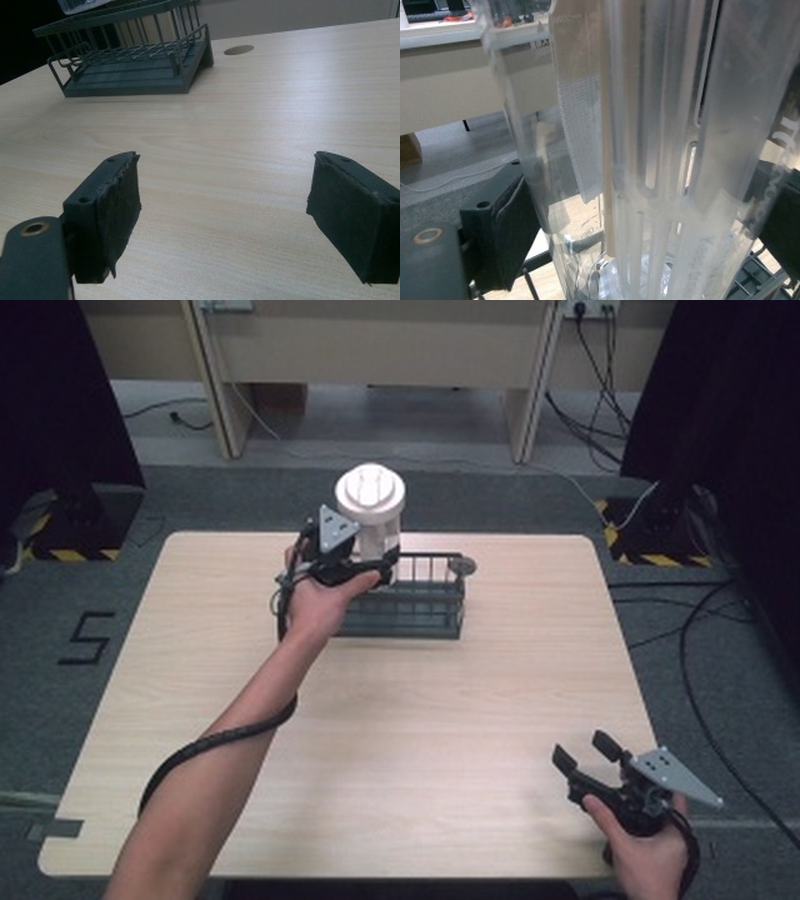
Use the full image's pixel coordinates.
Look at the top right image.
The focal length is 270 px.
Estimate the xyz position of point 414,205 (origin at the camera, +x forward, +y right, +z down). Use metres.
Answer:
(1.380, -0.895, 0.270)

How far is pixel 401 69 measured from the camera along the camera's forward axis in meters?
1.199

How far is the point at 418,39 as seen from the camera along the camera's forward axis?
1.145 metres

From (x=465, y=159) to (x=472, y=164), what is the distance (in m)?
0.081

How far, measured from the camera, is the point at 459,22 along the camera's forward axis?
3.961ft

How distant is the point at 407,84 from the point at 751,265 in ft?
4.755

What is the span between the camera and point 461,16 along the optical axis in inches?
52.34

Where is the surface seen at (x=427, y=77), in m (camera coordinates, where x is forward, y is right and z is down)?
(1.252, -0.754, -0.323)

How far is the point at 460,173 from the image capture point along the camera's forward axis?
1578 mm

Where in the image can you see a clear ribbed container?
(656, 150)

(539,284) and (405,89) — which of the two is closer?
(539,284)

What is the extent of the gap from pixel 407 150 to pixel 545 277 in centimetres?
175.9

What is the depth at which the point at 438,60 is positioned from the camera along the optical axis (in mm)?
1232

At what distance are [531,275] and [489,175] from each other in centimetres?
137.6

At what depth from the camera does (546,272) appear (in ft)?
0.909

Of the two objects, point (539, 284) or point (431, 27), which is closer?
point (539, 284)

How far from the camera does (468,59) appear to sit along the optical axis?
1279mm

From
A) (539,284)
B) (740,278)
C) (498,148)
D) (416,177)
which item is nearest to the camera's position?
(740,278)
